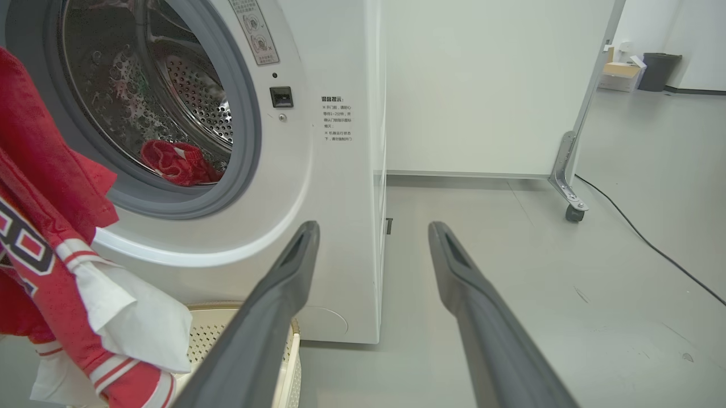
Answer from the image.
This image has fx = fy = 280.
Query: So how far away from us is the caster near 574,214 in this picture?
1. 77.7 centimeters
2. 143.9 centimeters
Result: 1
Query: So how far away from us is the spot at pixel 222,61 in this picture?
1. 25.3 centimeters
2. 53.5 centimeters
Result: 1
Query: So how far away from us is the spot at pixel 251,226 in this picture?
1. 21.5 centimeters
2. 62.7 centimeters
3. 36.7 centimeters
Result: 3
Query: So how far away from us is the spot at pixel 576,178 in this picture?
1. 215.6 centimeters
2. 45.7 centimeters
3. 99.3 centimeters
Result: 3
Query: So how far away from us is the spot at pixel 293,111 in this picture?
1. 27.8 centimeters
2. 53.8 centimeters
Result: 1
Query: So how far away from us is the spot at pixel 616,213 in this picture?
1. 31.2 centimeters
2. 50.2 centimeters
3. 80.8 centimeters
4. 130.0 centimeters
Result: 3
